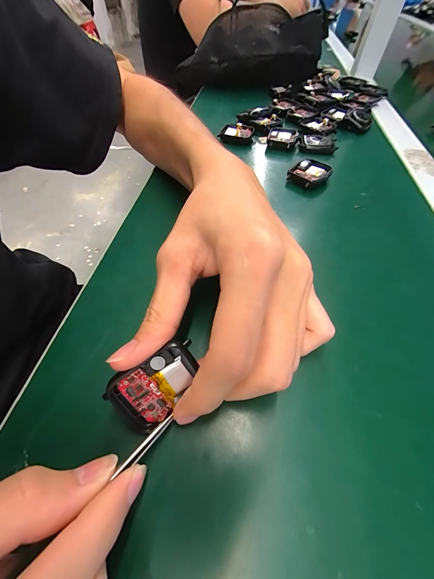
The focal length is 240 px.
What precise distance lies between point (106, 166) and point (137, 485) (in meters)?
2.01

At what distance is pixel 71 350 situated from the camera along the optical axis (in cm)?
15.2

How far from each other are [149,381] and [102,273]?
10.7 centimetres

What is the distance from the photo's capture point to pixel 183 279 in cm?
12.6

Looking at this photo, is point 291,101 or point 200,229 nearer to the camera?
point 200,229

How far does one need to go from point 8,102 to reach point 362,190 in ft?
1.10

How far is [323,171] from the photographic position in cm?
26.1

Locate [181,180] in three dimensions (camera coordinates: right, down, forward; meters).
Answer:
(-0.031, -0.097, 0.213)

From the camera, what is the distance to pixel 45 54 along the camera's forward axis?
7.85 inches

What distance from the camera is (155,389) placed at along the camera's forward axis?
0.12m

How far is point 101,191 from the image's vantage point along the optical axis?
1.52 metres

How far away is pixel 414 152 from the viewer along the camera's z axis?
0.30m

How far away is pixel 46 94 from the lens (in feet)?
0.69

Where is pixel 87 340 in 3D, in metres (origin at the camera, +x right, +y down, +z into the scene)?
(-0.084, 0.033, 0.155)

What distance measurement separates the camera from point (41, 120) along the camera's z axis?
21.6 centimetres

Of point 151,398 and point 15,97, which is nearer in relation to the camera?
point 151,398

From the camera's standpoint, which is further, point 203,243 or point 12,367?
point 12,367

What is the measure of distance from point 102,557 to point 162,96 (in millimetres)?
333

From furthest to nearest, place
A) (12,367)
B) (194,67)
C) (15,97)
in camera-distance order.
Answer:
(194,67)
(12,367)
(15,97)

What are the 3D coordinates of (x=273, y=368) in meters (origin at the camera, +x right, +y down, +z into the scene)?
(0.024, 0.035, 0.104)

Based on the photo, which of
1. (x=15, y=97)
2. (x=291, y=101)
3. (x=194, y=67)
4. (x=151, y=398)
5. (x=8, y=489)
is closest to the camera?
(x=8, y=489)

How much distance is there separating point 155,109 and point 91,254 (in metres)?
1.15

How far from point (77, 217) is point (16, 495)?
5.120ft
